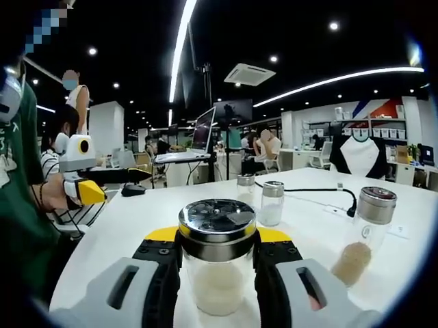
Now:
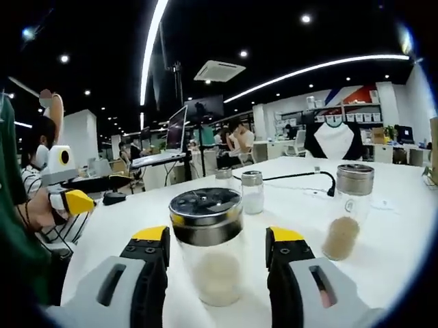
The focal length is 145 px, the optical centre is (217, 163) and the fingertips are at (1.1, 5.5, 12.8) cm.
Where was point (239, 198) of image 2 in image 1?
[254, 215]
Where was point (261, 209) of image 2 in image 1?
[278, 221]
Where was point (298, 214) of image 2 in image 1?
[315, 231]
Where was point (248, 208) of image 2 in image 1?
[265, 219]
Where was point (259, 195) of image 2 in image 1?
[279, 206]
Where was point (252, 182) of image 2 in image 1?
[273, 194]
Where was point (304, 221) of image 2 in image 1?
[319, 239]
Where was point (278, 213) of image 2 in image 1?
[295, 226]
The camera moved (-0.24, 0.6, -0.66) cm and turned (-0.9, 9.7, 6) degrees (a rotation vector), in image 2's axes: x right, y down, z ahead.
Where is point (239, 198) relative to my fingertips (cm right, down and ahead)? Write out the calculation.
In image 1: (254, 215)
Lens distortion: too large to triangulate
Estimated depth: about 9.7 cm
Right of the camera = (x - centre x) * depth / focal length = (239 - 217) * 9.7 / 145 = 1.5 cm
Down from the camera = (y - centre y) * depth / focal length = (198 - 163) * 9.7 / 145 = 2.3 cm
Offset = (right, down, depth) - fingertips = (1.5, 2.3, 9.7) - (1.1, 5.5, 12.8) = (0.4, -3.2, -3.1) cm
Between the fingers? no
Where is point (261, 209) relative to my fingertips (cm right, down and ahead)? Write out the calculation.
In image 1: (278, 221)
Lens distortion: too large to triangulate
Estimated depth: about 29.5 cm
Right of the camera: about 9.6 cm
Down from the camera: about 10.1 cm
Offset = (right, down, depth) - fingertips = (9.6, 10.1, 29.5) - (1.1, 5.5, 12.8) = (8.5, 4.6, 16.7) cm
Between the fingers? no
